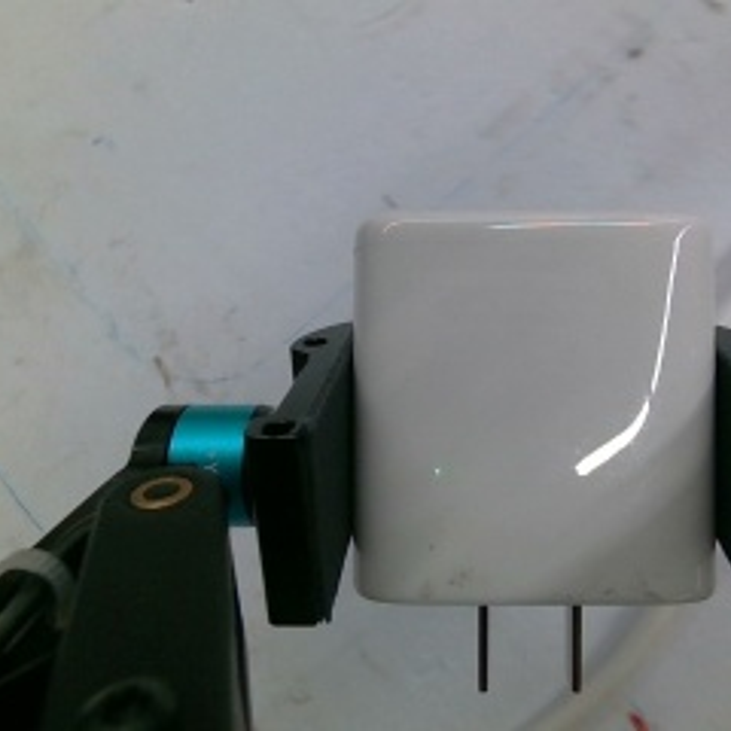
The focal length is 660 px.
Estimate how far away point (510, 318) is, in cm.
8.9
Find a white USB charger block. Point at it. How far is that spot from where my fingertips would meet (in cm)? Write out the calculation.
Where the fingertips would meet: pixel (522, 409), depth ≈ 11.4 cm
White USB charger block: pixel (534, 315), depth ≈ 8.9 cm
Forward = object depth - fingertip depth = 8.9 - 11.4 = -2.5 cm
Right of the fingertips ≈ 0.0 cm
Down from the fingertips ≈ -1.4 cm
Straight-line distance = √(forward² + right² + down²) = √((-2.5)² + 0.0² + (-1.4)²) = 2.9 cm
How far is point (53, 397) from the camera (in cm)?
19.8
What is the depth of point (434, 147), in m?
0.212
